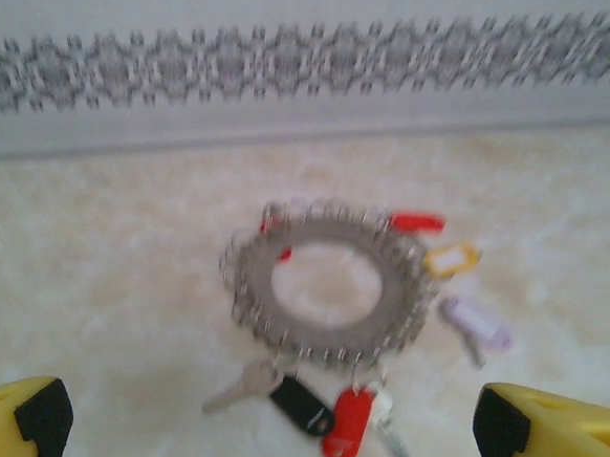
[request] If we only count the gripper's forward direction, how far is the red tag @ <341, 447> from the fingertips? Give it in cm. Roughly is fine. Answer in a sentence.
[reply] The approach depth from the fingertips to the red tag @ <341, 447> is about 9 cm.
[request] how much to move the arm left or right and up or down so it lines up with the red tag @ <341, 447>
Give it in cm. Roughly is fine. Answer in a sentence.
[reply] In the wrist camera view, aligning the jaws with the red tag @ <341, 447> takes a move of 4 cm to the right and 13 cm down.
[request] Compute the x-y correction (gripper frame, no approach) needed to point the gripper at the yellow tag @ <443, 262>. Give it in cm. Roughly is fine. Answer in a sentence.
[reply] It's 14 cm to the right and 8 cm down in the gripper's frame.
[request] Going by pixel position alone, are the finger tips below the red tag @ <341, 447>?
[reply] No.
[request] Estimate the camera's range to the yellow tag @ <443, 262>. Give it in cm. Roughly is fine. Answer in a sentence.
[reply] As far as I can tell, the yellow tag @ <443, 262> is 33 cm from the camera.
